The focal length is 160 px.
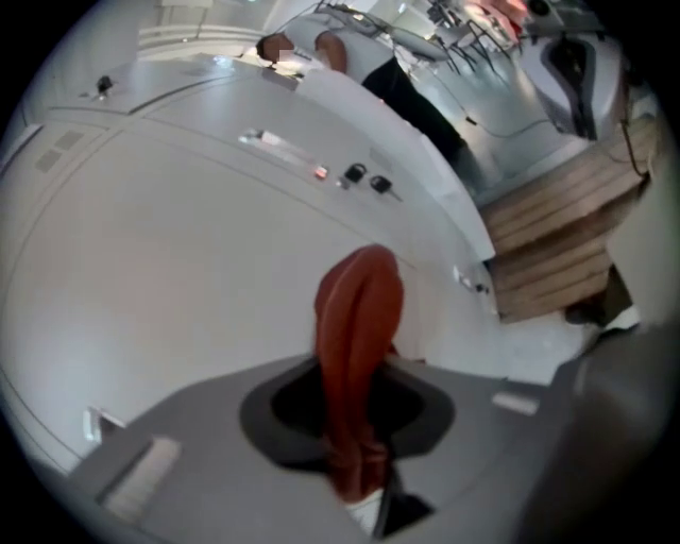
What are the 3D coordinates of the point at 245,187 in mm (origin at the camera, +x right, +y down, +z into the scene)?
(-82, -72, 115)

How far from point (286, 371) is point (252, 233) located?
0.313ft

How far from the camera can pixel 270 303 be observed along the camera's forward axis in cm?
10.0

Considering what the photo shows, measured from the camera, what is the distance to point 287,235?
12.4cm

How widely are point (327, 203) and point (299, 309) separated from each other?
11.4 cm

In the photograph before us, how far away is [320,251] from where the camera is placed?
137 millimetres

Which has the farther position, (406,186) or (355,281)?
(406,186)

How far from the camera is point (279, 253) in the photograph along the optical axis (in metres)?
0.116

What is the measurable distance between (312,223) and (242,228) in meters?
0.061

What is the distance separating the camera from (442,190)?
1.378ft

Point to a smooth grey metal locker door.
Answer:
(160,287)

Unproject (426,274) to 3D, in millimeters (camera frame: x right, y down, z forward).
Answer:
(132, 5, 233)

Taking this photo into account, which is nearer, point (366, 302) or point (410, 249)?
point (366, 302)

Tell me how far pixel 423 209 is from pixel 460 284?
0.196 metres

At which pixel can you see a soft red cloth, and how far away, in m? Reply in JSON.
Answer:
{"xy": [359, 350], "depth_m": 0.078}

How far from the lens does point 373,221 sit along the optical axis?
0.197 m

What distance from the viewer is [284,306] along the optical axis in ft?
0.344

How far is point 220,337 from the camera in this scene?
0.252 ft

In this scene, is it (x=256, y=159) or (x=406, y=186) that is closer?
(x=256, y=159)
